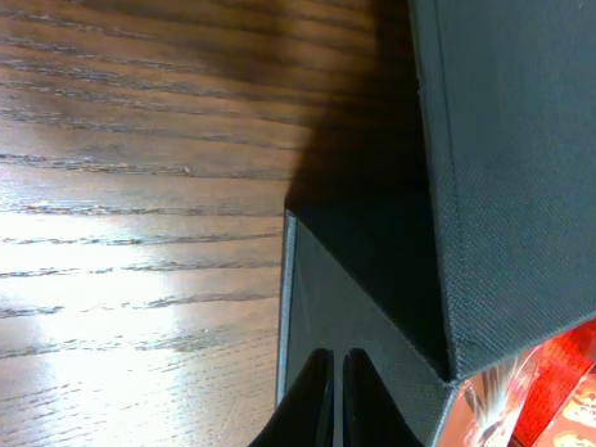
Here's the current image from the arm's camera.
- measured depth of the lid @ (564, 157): 9.0 cm
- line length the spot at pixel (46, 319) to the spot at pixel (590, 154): 15.5 cm
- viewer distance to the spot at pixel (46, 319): 12.9 cm
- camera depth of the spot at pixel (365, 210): 14.7 cm
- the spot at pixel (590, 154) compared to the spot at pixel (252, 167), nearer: The spot at pixel (590, 154)
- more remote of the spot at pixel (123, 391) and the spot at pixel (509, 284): The spot at pixel (123, 391)
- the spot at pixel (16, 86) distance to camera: 9.8 cm
